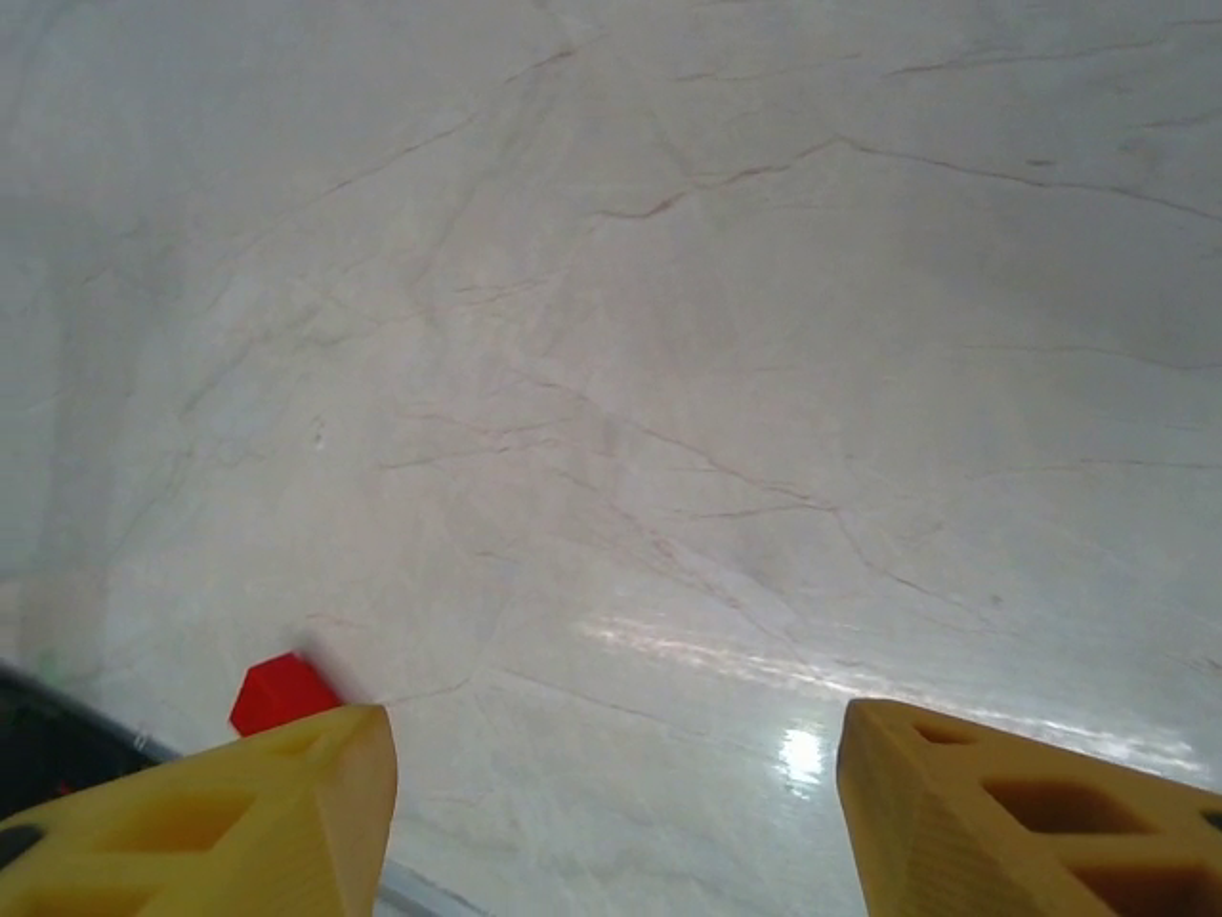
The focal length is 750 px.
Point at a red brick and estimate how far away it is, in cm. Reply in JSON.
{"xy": [281, 692], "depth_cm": 28.2}
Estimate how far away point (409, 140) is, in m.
0.241
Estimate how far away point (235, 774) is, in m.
0.072
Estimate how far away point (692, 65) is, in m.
0.188
